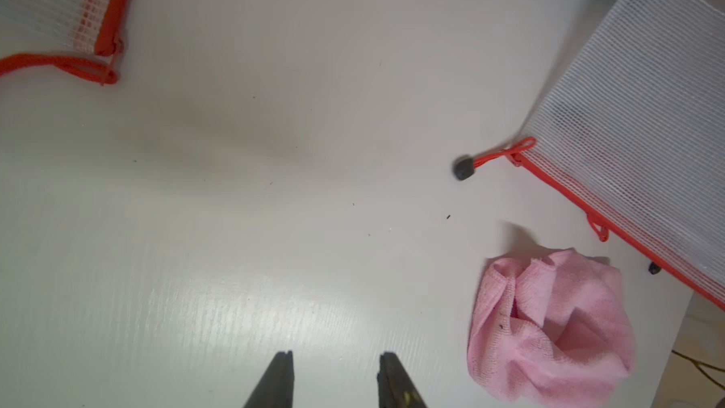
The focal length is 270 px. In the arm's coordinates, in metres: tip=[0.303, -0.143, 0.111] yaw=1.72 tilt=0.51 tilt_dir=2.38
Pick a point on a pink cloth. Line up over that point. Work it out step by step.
Pink cloth: at (550, 336)
Spot straight below the gripper: (278, 269)
Error right in the picture ~ 0.275 m
Error up in the picture ~ -0.101 m
Picture right, in the arm's axes = (cos(yaw), sin(yaw)) = (cos(1.72), sin(1.72)) = (-0.149, 0.989)
Picture up, in the arm's axes = (-sin(yaw), cos(yaw)) = (-0.989, -0.149)
Move = error right * picture right + error up * picture up = 0.275 * (-0.149, 0.989) + (-0.101) * (-0.989, -0.149) = (0.059, 0.287) m
New position = tip + move = (0.303, -0.143) + (0.059, 0.287) = (0.362, 0.144) m
Distance to move = sqrt(0.059**2 + 0.287**2) = 0.293 m
Lined up before moving (within 0.02 m)? 0.293 >= 0.02, so no
